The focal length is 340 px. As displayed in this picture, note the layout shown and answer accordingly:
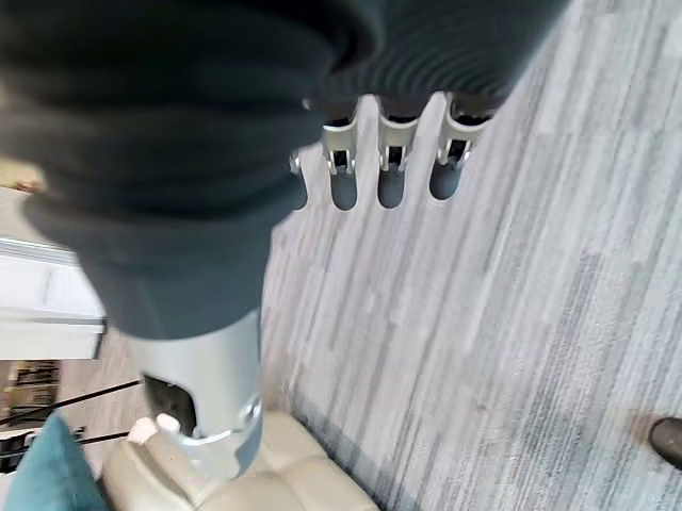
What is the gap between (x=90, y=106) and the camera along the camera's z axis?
0.137 feet

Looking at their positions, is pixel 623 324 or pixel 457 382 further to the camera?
pixel 457 382

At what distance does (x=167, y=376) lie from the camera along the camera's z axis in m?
0.061

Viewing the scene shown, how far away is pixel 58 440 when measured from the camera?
70.8cm

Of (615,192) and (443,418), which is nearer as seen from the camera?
(615,192)

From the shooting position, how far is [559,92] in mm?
583

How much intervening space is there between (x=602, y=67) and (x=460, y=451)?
69.8 cm

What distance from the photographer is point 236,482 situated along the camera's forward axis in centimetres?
66.0

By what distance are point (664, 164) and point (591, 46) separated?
0.238 m

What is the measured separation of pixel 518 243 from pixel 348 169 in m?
0.552

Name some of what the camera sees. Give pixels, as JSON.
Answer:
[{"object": "blue cushion", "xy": [44, 468]}]

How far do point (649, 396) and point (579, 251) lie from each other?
0.223 m

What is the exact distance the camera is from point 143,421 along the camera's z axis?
2.573 ft

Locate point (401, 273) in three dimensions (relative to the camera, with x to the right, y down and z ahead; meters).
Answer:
(0.171, 0.003, 0.758)

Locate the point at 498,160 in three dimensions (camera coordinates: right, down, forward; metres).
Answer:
(0.328, -0.212, 0.644)

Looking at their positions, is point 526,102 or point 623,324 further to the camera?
point 526,102

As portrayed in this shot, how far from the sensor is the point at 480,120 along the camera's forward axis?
131mm

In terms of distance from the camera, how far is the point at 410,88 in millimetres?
72
